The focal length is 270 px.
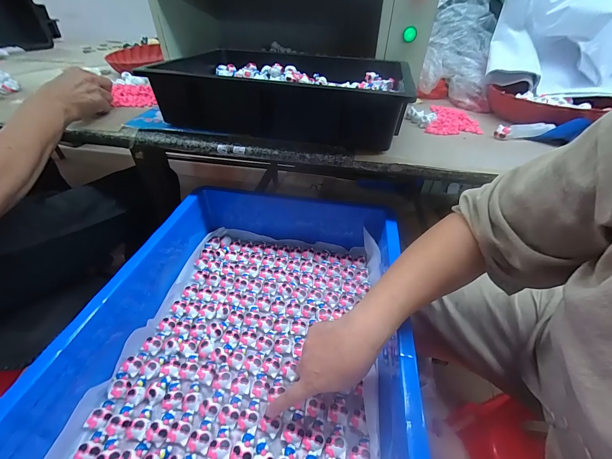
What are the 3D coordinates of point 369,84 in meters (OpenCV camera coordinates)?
(0.138, -0.314, 0.588)

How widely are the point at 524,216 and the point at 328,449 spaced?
1.095ft

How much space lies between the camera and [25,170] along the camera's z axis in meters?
0.393

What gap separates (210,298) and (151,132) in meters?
0.327

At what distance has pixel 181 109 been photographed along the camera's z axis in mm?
486

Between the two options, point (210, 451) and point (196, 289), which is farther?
point (196, 289)

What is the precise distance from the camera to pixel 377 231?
561mm

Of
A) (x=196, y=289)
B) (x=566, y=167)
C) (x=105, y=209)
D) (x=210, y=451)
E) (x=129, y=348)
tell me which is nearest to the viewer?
(x=566, y=167)

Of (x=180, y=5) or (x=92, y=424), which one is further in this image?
(x=180, y=5)

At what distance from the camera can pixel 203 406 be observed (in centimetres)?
35.0

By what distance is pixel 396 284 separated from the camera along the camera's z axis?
1.005ft

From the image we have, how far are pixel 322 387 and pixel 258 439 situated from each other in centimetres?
11.6

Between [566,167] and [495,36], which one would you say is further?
[495,36]

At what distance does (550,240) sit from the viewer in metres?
0.248

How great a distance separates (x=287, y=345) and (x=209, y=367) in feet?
0.368

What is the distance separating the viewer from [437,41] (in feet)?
2.183

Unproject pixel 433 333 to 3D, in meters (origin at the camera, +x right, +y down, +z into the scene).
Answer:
(0.246, 0.201, 0.526)

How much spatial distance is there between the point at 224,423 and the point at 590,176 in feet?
1.463

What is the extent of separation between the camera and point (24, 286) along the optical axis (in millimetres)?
522

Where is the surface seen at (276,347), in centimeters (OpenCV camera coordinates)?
(-4.5, 18.0, 41.6)

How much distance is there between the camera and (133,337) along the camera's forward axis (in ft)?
1.316

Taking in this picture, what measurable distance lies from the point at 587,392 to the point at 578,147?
186mm

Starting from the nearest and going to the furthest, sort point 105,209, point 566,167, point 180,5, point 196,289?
point 566,167, point 196,289, point 105,209, point 180,5
